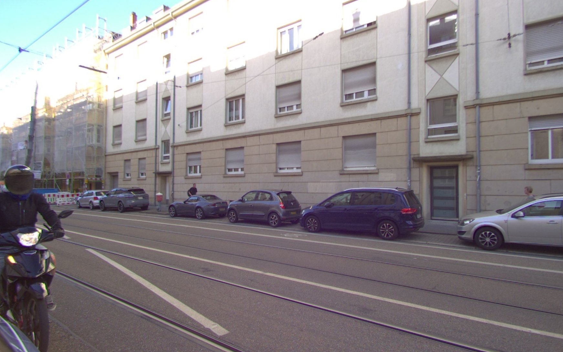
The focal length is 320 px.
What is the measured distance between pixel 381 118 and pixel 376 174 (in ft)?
8.03

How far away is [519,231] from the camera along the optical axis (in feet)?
27.5

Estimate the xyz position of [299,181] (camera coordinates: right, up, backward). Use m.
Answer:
(0.93, -0.29, -17.18)

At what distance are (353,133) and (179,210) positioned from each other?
9.90 meters

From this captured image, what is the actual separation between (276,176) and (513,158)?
421 inches

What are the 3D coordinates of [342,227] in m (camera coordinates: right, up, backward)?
(2.11, -1.74, -11.22)

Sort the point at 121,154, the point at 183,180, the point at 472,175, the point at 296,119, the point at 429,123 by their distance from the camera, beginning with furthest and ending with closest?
1. the point at 121,154
2. the point at 183,180
3. the point at 296,119
4. the point at 429,123
5. the point at 472,175

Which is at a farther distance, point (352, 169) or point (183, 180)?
point (183, 180)

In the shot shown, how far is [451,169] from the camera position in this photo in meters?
13.3

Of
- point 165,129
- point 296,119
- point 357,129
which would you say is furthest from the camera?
point 165,129

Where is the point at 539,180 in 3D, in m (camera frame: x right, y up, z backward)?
(8.83, -0.14, -11.26)

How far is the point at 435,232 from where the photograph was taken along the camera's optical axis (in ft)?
37.1

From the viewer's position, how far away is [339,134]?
1587cm

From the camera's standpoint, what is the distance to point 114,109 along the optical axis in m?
29.9

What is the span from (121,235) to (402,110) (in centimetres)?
1190

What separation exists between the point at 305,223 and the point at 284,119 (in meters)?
7.58

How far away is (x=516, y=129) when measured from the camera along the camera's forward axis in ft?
38.3

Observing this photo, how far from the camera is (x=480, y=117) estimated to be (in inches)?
486

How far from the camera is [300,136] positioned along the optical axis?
56.5 ft

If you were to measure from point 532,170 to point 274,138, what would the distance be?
38.1ft

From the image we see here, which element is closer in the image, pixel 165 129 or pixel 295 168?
pixel 295 168

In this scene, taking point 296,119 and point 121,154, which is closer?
point 296,119

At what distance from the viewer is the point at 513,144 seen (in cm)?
1171
